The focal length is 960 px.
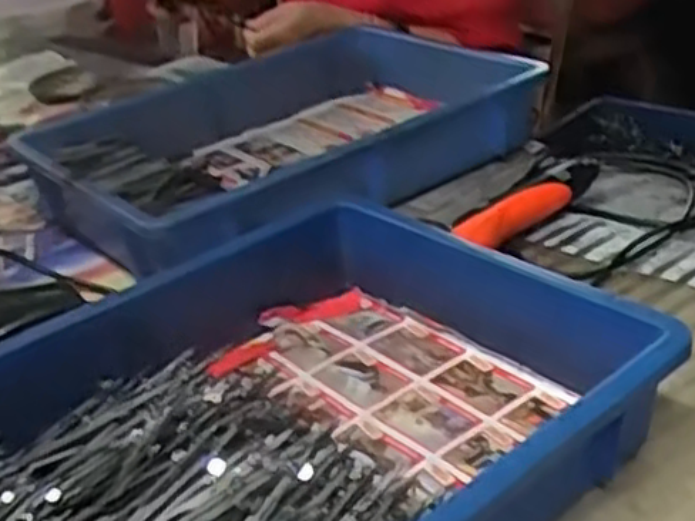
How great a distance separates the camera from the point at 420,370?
24.27 inches

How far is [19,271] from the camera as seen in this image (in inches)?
31.62

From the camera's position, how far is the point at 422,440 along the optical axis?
21.96 inches

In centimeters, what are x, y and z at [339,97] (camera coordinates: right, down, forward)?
(-0.9, -18.1, 106.0)

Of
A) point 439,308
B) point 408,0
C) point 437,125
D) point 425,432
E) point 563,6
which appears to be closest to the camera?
point 425,432

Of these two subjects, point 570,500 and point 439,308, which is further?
point 439,308

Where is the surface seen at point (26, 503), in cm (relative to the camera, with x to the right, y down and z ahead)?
(-14.9, 11.3, 44.6)

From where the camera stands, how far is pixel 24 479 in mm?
477

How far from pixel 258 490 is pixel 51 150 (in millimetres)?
515

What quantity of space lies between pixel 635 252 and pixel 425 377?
0.22 metres

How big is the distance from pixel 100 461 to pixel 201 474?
2.36 inches

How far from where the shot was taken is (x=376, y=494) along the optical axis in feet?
1.48

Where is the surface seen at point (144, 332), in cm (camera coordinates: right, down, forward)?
(-13.2, 4.7, 62.5)

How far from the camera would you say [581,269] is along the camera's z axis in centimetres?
71.1

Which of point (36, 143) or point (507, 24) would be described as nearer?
point (36, 143)

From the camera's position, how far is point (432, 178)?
0.85 m

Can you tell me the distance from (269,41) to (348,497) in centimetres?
79.9

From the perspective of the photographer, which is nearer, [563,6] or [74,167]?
[74,167]

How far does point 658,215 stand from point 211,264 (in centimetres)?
38.6

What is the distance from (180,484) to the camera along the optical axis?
18.31 inches

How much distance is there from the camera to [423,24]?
1.23m

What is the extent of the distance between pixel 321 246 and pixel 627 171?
12.03 inches

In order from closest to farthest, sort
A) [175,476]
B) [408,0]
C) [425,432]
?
[175,476]
[425,432]
[408,0]
